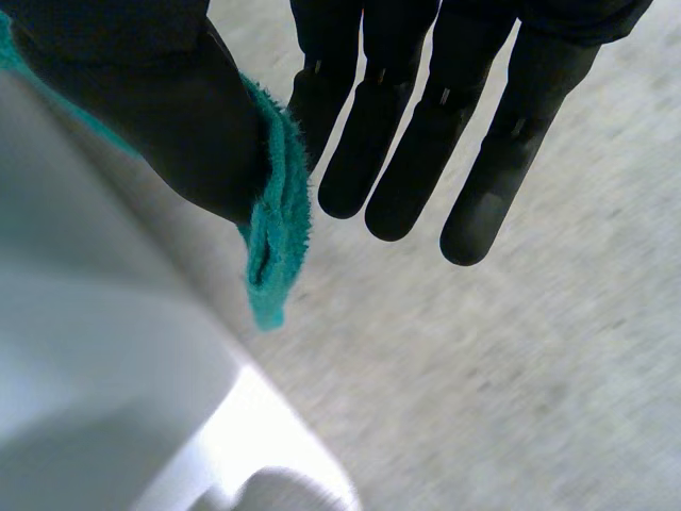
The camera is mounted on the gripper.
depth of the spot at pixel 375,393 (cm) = 53.0
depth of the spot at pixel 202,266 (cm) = 54.1
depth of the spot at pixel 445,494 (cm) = 52.6
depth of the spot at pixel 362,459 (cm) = 53.3
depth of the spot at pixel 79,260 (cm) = 37.6
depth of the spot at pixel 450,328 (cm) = 52.1
